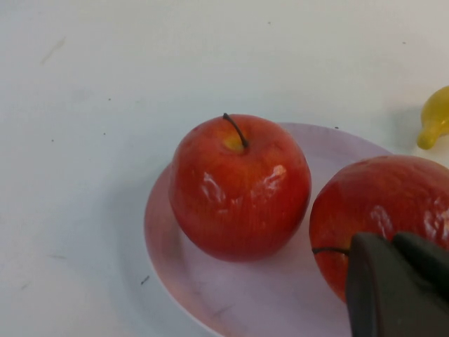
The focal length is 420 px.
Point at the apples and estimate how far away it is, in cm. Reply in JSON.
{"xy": [238, 185], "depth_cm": 20.6}
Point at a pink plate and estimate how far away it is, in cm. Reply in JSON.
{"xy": [245, 295], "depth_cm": 23.3}
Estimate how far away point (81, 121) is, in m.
0.35
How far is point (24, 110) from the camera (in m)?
0.36
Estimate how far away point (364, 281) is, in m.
0.10
